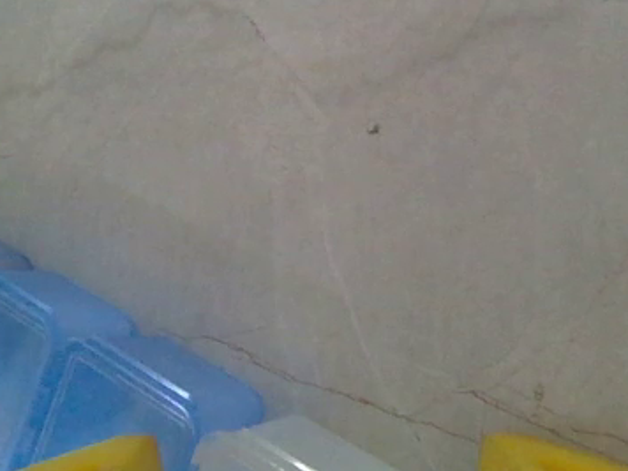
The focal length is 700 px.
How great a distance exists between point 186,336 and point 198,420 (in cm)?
2.7

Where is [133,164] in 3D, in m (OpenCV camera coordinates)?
(-0.034, -0.013, 0.129)

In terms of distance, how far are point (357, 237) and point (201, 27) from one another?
1.92 inches

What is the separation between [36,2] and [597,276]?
4.73 inches

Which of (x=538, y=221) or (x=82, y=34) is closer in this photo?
(x=538, y=221)

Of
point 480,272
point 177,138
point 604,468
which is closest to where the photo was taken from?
point 604,468

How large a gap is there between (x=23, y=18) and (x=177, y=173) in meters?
0.054

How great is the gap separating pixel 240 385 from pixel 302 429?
0.053ft

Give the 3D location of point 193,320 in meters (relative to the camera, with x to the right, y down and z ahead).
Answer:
(-0.021, 0.015, 0.121)

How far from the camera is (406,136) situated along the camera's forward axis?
10.7 centimetres

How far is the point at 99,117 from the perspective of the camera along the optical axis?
133 millimetres

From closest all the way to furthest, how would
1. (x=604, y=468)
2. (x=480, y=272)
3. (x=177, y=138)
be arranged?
(x=604, y=468), (x=480, y=272), (x=177, y=138)

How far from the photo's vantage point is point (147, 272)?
126 millimetres

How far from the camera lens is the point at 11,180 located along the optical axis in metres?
0.142

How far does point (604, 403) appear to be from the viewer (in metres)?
0.094

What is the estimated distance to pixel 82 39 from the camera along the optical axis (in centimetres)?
13.6

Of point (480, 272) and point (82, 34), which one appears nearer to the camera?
point (480, 272)

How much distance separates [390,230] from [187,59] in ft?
0.164

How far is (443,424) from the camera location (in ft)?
0.336

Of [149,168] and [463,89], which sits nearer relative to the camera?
[463,89]

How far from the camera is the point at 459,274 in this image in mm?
102

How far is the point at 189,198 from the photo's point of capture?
123mm

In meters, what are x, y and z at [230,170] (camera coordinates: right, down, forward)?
(-0.015, -0.011, 0.120)
